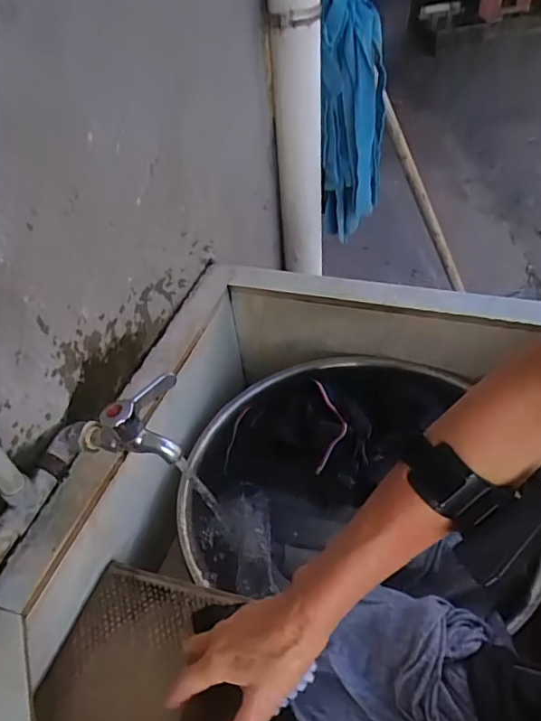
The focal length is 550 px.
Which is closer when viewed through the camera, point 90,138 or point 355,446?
point 90,138

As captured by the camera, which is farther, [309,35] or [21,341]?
[309,35]

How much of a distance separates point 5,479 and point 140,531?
209 millimetres

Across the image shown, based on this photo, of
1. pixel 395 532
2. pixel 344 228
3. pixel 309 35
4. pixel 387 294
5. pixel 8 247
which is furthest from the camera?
pixel 344 228

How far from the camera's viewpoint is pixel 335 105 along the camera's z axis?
2.795ft

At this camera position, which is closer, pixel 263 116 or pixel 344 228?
pixel 263 116

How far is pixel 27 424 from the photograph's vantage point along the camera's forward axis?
1.575 ft

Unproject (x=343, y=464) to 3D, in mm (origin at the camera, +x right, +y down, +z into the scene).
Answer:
(83, 119, 614)

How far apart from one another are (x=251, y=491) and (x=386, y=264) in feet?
4.301

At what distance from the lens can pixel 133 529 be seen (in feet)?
2.006

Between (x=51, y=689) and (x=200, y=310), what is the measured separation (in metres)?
0.452

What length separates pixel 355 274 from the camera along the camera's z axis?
182.5 cm

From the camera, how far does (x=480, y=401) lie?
0.342 meters

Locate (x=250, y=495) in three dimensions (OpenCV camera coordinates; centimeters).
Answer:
(-2.3, 15.3, 60.6)

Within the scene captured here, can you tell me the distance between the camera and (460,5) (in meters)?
2.046

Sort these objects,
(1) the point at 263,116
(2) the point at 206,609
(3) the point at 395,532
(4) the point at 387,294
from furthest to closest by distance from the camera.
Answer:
(1) the point at 263,116 > (4) the point at 387,294 > (2) the point at 206,609 > (3) the point at 395,532

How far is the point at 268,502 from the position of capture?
1.975ft

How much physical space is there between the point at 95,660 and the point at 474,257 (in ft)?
5.616

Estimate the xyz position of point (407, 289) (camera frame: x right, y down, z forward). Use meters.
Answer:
(0.170, -0.087, 0.691)

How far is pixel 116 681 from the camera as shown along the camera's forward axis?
47.3 centimetres

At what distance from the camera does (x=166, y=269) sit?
668 millimetres

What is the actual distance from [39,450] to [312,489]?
0.290 meters

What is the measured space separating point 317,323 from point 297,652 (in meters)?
0.449
